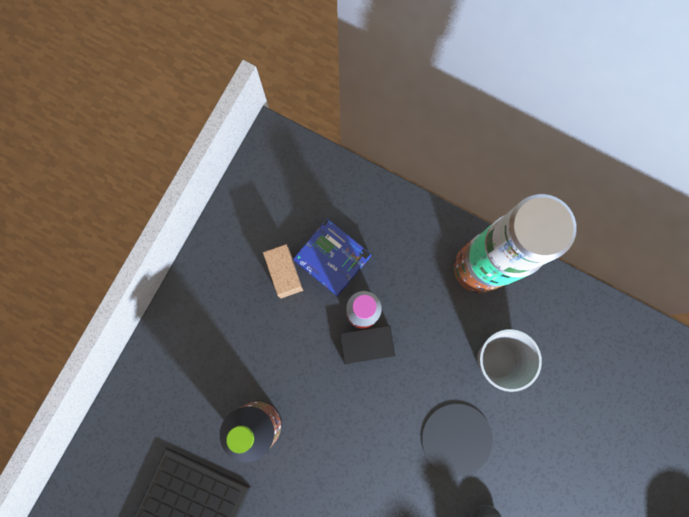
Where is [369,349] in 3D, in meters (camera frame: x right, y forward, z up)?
(0.035, 0.988, -0.127)

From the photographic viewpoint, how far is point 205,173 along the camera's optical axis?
3.179 feet

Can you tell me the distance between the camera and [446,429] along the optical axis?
0.994 metres

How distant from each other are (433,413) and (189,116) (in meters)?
1.339

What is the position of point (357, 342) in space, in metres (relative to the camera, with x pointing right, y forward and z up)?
(0.019, 0.989, -0.118)

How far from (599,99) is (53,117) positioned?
1.566 meters

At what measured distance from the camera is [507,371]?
1004mm

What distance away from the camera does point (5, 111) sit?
2037 mm

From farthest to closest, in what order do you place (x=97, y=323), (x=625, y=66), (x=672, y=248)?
(x=672, y=248)
(x=625, y=66)
(x=97, y=323)

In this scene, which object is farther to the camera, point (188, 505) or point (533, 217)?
point (188, 505)

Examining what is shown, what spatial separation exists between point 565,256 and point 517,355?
1023 mm

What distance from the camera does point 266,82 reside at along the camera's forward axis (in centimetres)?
204.7

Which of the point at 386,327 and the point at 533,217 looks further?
the point at 386,327

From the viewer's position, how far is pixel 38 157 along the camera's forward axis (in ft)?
6.623

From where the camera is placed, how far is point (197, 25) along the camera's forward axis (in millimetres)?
2071

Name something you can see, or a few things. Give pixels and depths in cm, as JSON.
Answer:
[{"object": "can", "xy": [531, 234], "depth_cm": 68.8}, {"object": "bottle", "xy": [363, 309], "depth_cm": 89.7}]

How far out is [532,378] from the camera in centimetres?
92.6

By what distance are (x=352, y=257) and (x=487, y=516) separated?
395 millimetres
